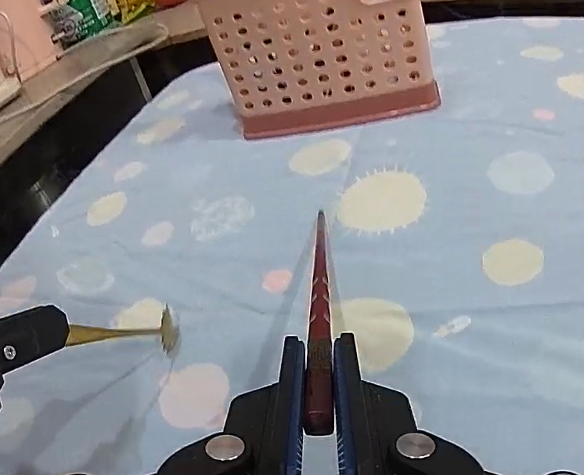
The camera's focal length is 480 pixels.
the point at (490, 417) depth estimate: 0.19 m
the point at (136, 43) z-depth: 0.73 m
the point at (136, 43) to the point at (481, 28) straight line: 0.53 m
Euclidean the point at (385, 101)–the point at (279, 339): 0.24 m
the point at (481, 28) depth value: 0.53 m
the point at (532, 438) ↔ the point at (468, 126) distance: 0.26 m
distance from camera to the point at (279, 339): 0.26 m
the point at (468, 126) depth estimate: 0.36 m
